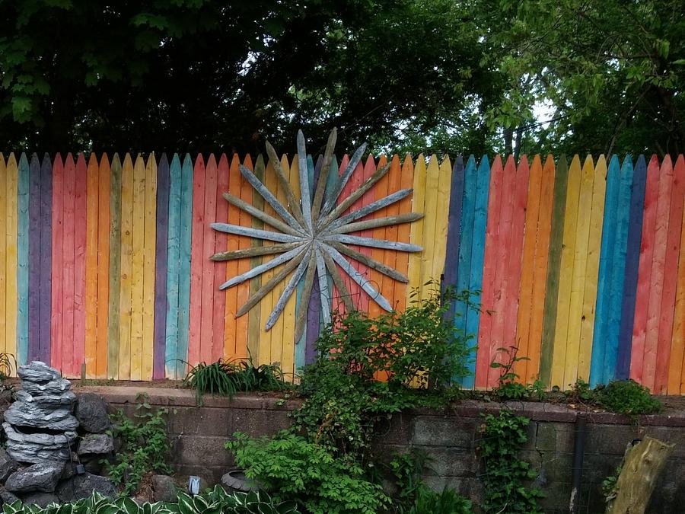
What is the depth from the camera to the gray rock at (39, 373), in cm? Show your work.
Edges: (17, 372), (61, 378)
Physical size parallel to the image plane ≈ 31.5 cm
Size in the image = √((61 - 17)² + (378 - 372)²) = 44 px
Focal length ≈ 610 px
Distance from the camera = focal length × physical size / size in the image = 610 × 31.5 / 44 = 436.7 cm
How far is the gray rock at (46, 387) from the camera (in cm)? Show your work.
Edges: (20, 388), (70, 385)
Physical size parallel to the image plane ≈ 34.8 cm
Size in the image = √((70 - 20)² + (388 - 385)²) = 50 px
Distance from the camera = focal length × physical size / size in the image = 610 × 34.8 / 50 = 424.6 cm
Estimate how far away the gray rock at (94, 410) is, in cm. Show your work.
Edges: (92, 393), (92, 433)
Physical size parallel to the image plane ≈ 29.0 cm
Size in the image = 433 - 393 = 40 px
Distance from the camera = focal length × physical size / size in the image = 610 × 29.0 / 40 = 442.2 cm
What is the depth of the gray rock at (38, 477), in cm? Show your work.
Edges: (7, 479), (62, 476)
Physical size parallel to the image plane ≈ 36.4 cm
Size in the image = √((62 - 7)² + (479 - 476)²) = 55 px
Distance from the camera = focal length × physical size / size in the image = 610 × 36.4 / 55 = 403.7 cm
